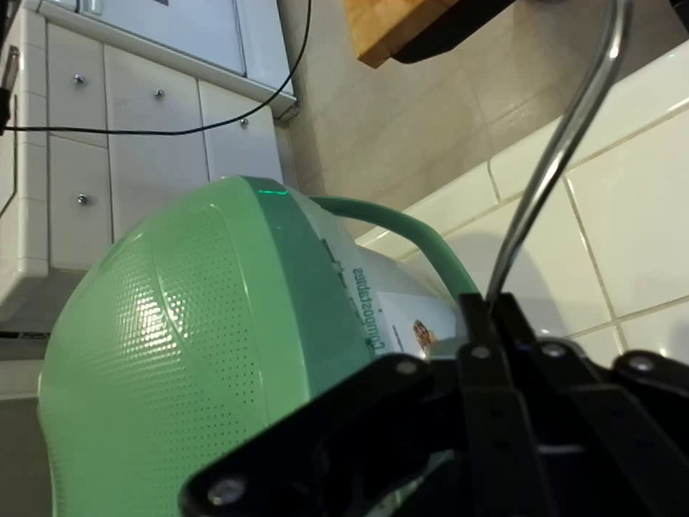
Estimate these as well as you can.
(1) How far back from the lens is the point at (538,115)? Give it in feet. Number only.
Solution: 4.6
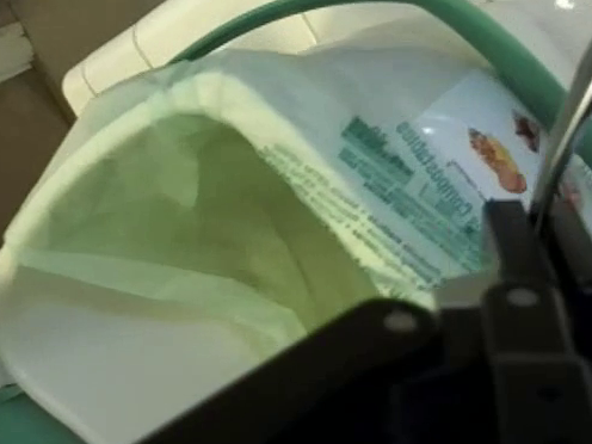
(2) How far back from the lens is the point at (285,424)? Give it in feet. Number only.
Solution: 0.3
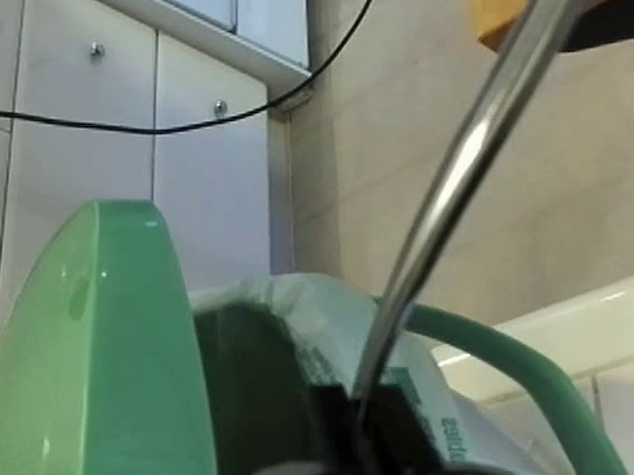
(3) How far back from the lens is the thin whitish bag seen at (332,325)? Give it in feet. Number only.
Solution: 0.9
